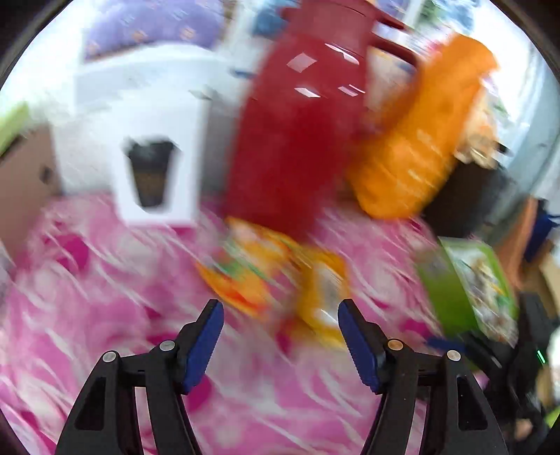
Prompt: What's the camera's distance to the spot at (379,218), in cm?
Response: The spot at (379,218) sits about 32.0cm away.

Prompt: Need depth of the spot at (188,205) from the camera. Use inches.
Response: Somewhere near 8.9in.

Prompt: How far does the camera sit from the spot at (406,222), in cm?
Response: It's roughly 38.0cm from the lens.

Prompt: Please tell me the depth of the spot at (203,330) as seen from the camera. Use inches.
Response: Approximately 3.3in.

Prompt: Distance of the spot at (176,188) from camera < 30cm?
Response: Yes

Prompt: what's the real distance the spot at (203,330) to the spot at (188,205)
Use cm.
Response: ~17.9cm

